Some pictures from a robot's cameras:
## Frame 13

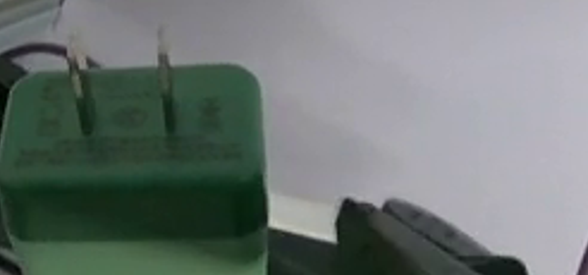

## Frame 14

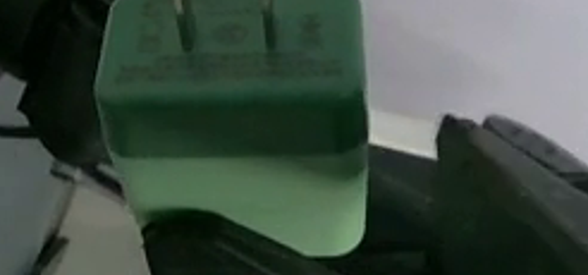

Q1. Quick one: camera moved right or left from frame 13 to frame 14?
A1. left

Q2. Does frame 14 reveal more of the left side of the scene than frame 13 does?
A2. yes

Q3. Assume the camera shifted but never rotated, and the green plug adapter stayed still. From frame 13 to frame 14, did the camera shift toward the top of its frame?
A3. no

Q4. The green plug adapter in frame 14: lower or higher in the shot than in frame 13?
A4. higher

